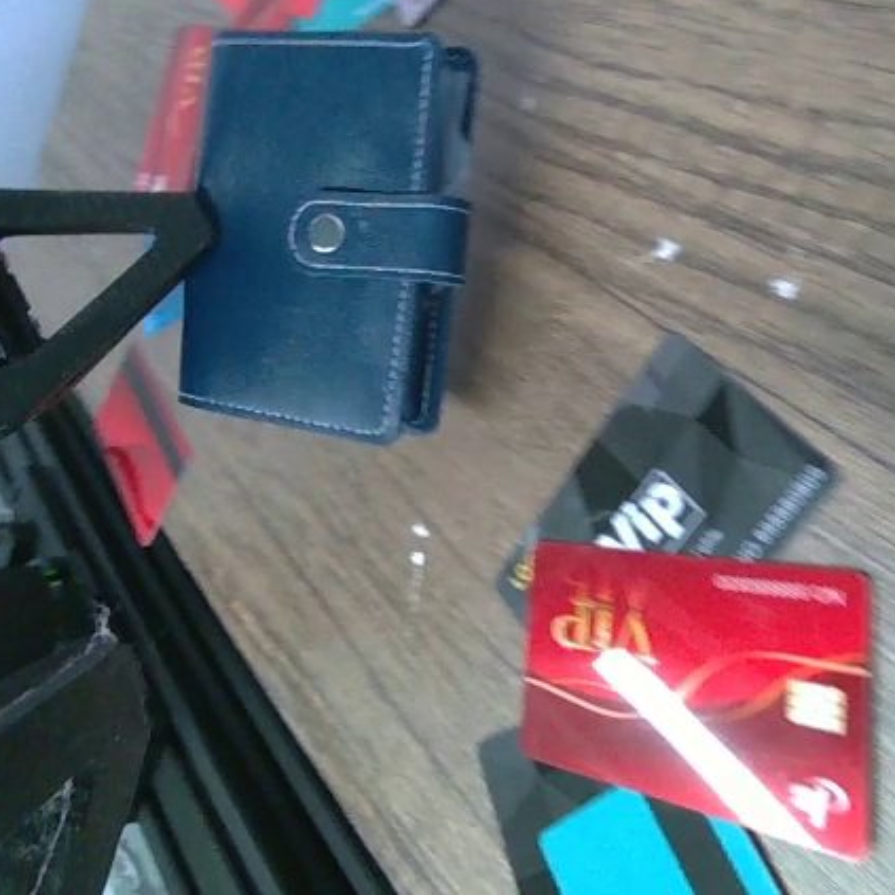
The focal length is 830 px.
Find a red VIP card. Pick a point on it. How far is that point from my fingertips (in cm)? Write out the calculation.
Where the fingertips would meet: pixel (525, 685), depth ≈ 9.5 cm
Red VIP card: pixel (701, 684), depth ≈ 18.1 cm
Ahead = object depth − fingertip depth = 18.1 − 9.5 = 8.6 cm
Right of the fingertips ≈ 4.0 cm
Down from the fingertips ≈ 3.1 cm
Distance = √(ahead² + right² + down²) = √(8.6² + 4.0² + 3.1²) = 10.0 cm
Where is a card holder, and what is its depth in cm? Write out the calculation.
Position in the image: (335, 142)
Edge pixels: (311, 428), (348, 34)
Size in the image = √((348 − 311)² + (428 − 34)²) = 396 px
Real size ≈ 10.2 cm
Distance from the camera = focal length × real size / size in the image = 830 × 10.2 / 396 = 21.4 cm
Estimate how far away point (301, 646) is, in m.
0.28
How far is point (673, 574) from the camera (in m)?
0.19
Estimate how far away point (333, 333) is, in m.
0.21
